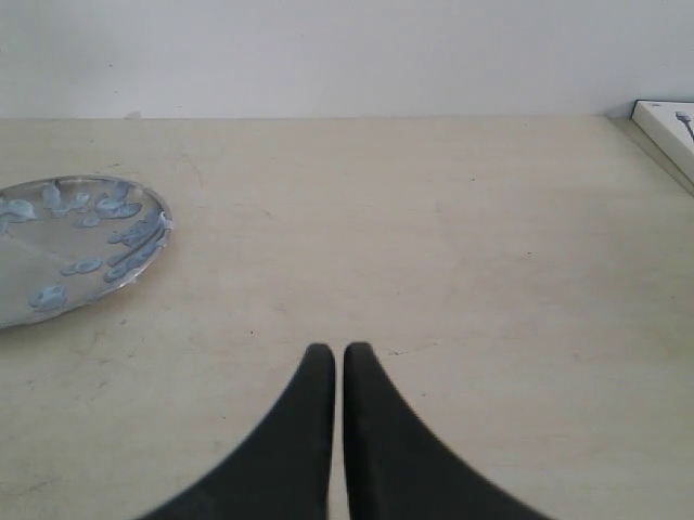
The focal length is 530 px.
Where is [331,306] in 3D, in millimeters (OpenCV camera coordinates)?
(-10, 51, 393)

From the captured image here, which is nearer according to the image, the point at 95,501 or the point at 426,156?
the point at 95,501

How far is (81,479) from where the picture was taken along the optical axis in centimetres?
28.1

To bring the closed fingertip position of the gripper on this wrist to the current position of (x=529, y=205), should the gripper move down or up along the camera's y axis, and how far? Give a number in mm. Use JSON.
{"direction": "up", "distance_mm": 62}

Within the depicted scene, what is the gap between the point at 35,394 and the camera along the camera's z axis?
1.065ft

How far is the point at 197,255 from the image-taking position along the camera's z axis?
0.44 meters

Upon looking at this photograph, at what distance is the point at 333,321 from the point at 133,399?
136mm

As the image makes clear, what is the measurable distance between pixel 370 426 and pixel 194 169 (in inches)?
20.37

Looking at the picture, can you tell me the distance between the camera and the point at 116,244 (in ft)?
1.45

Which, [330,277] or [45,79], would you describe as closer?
[330,277]

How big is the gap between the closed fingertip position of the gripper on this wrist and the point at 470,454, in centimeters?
20.9

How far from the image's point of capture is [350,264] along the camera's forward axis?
0.43 meters

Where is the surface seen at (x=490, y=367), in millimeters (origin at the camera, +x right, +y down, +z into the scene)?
(94, 85, 347)

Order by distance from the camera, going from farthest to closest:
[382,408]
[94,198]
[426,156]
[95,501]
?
[426,156]
[94,198]
[95,501]
[382,408]

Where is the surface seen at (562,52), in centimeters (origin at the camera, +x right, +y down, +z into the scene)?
(26.0, -22.1, 64.5)

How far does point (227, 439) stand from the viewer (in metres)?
0.30

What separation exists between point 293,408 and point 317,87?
607 millimetres

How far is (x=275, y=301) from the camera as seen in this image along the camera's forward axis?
15.59 inches

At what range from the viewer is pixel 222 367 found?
0.34m

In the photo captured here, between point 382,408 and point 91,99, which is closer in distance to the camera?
point 382,408

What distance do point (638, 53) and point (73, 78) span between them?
674 mm

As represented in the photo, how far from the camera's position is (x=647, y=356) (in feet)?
1.17

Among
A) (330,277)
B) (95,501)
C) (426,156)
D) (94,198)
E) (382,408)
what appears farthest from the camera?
(426,156)

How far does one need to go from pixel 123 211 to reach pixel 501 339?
33.6cm

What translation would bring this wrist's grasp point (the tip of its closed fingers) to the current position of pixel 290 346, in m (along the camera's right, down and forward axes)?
(-0.037, 0.042, 0.240)

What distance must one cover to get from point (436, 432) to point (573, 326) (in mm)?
139

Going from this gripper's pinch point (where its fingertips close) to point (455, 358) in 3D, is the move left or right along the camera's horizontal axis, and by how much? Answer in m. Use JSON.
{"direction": "right", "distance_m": 0.074}
